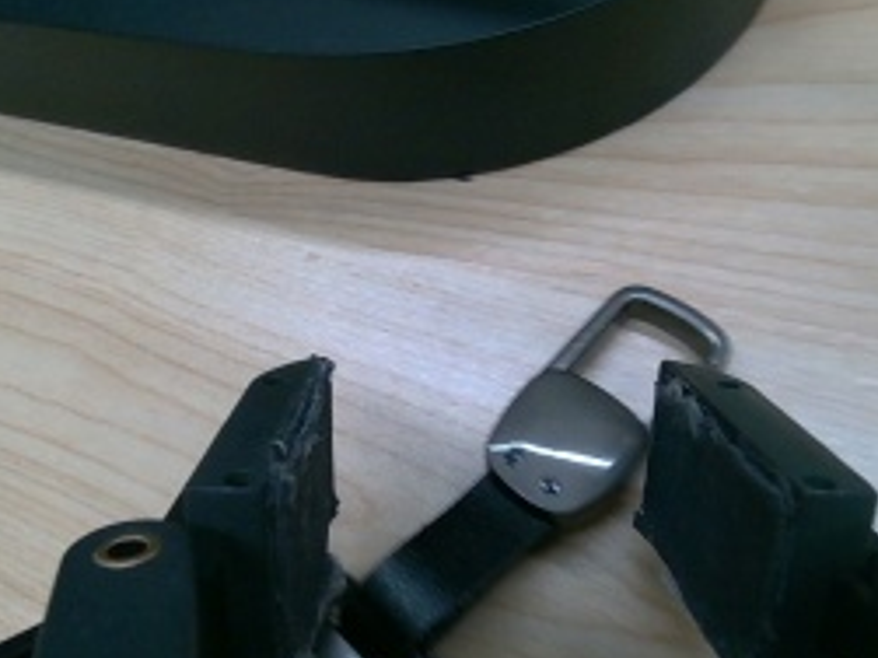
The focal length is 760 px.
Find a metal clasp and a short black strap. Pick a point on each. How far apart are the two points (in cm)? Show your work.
Metal clasp: at (568, 446), depth ≈ 10.5 cm
Short black strap: at (449, 565), depth ≈ 10.7 cm
Difference in the image plane ≈ 2.4 cm
Depth difference = 10.7 - 10.5 = 0.2 cm
Straight-line distance = √(difference in the image plane² + depth difference²) = √(2.4² + 0.2²) = 2.4 cm
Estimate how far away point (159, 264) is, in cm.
15.0
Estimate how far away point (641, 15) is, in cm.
12.4
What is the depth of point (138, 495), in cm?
12.7
